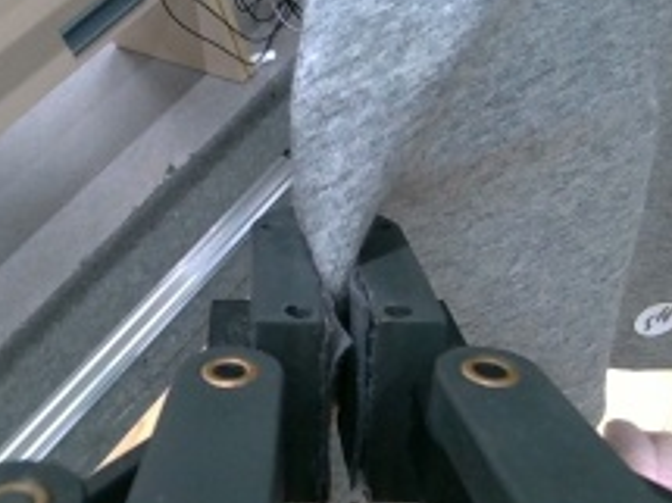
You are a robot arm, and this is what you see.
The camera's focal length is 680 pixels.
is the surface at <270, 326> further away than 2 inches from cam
Yep.
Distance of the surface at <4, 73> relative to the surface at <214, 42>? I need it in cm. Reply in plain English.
Taking depth into account, the surface at <214, 42> and the surface at <4, 73> are 56.3 centimeters apart.
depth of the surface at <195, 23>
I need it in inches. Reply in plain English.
The surface at <195, 23> lies at roughly 62.7 inches from the camera.
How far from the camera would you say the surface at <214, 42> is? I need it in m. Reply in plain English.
The surface at <214, 42> appears at a camera distance of 1.629 meters.
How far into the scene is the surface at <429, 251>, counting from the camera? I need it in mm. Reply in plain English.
Seen from the camera, the surface at <429, 251> lies at a depth of 134 millimeters.
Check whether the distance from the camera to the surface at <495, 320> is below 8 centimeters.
Nope.
